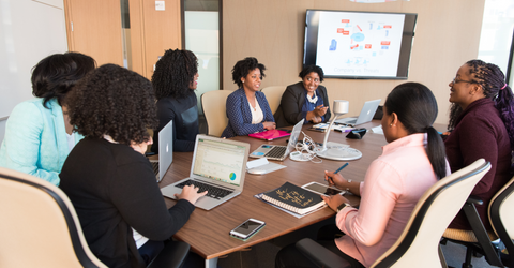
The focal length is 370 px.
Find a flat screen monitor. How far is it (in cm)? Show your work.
Pixel: (359, 43)
Edge pixels: (305, 40), (411, 46)
Span in the image = sqrt((411 - 305)^2 + (46 - 40)^2) = 106 px
Actual span ≈ 116.8 cm
Depth = focal length * actual span / span in the image = 370 * 116.8 / 106 = 407.7 cm
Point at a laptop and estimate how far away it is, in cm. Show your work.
Pixel: (214, 170)
Edge pixels: (172, 198), (245, 143)
Span in the image = sqrt((245 - 172)^2 + (198 - 143)^2) = 91 px
Actual span ≈ 37.6 cm
Depth = focal length * actual span / span in the image = 370 * 37.6 / 91 = 152.9 cm
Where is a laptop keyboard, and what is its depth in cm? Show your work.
Pixel: (207, 188)
Edge pixels: (175, 185), (230, 193)
Span in the image = sqrt((230 - 175)^2 + (193 - 185)^2) = 56 px
Actual span ≈ 22.4 cm
Depth = focal length * actual span / span in the image = 370 * 22.4 / 56 = 148.0 cm
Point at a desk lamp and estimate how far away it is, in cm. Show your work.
Pixel: (336, 147)
Edge pixels: (336, 159), (337, 100)
Span in the image = sqrt((337 - 336)^2 + (159 - 100)^2) = 59 px
Actual span ≈ 32.1 cm
Depth = focal length * actual span / span in the image = 370 * 32.1 / 59 = 201.3 cm
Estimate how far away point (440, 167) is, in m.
1.203
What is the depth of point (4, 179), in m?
0.907
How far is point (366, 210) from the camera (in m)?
1.172
